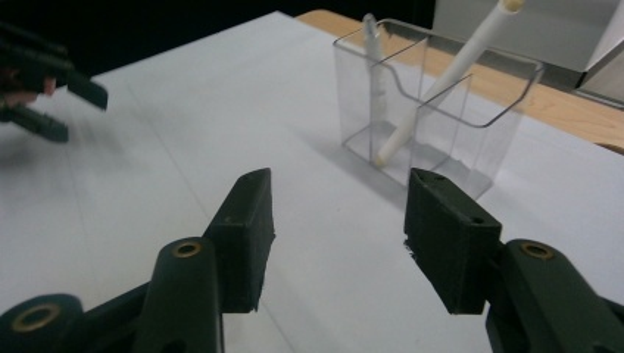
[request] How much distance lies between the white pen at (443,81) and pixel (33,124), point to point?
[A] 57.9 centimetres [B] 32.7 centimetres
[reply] B
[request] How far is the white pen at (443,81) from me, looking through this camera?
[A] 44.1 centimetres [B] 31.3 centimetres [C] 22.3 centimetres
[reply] C
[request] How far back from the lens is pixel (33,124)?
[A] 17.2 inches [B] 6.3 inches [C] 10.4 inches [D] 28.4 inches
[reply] C
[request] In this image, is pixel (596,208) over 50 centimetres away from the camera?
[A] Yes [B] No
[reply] B
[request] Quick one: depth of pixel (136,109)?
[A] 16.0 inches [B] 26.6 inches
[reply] A
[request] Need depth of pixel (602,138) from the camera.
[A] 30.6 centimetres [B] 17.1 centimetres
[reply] A
